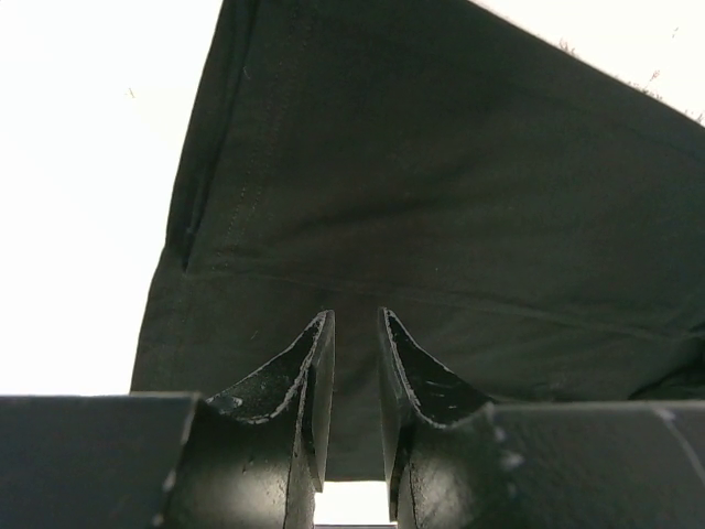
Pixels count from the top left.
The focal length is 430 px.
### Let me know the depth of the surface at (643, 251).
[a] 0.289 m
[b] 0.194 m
[a]

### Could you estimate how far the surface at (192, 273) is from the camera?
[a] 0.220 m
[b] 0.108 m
[a]

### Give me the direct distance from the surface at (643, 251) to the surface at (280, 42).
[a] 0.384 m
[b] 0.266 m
[b]

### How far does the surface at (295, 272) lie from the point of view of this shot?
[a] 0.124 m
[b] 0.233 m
[b]

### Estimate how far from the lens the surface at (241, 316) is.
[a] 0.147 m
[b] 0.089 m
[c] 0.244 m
[c]

